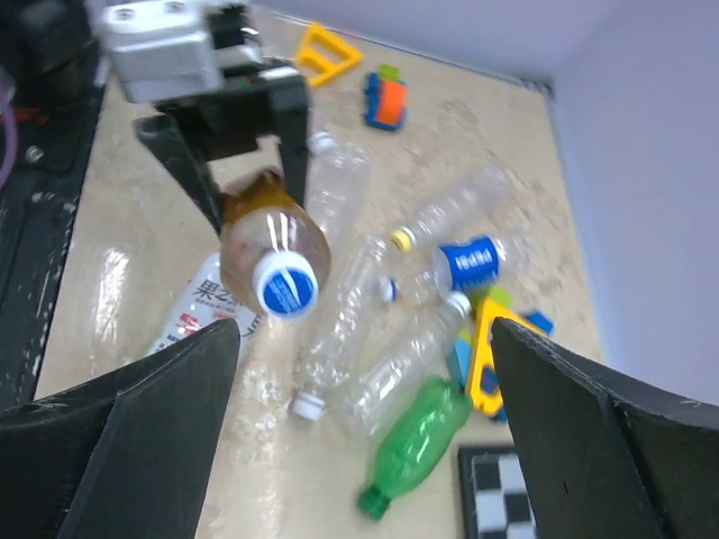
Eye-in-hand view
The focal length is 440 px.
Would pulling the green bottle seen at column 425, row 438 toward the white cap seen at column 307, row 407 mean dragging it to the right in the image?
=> No
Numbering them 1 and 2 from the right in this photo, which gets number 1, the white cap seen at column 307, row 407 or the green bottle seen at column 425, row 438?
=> The green bottle
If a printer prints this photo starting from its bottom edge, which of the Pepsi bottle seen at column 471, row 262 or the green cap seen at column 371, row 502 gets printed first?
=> The green cap
